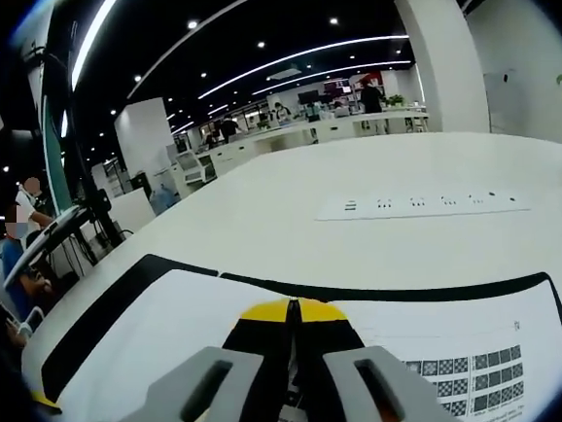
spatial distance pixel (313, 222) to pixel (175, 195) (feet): 12.6
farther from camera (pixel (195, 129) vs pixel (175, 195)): pixel (195, 129)
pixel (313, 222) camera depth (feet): 0.8
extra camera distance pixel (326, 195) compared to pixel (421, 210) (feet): 0.4
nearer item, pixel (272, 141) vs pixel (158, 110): pixel (272, 141)
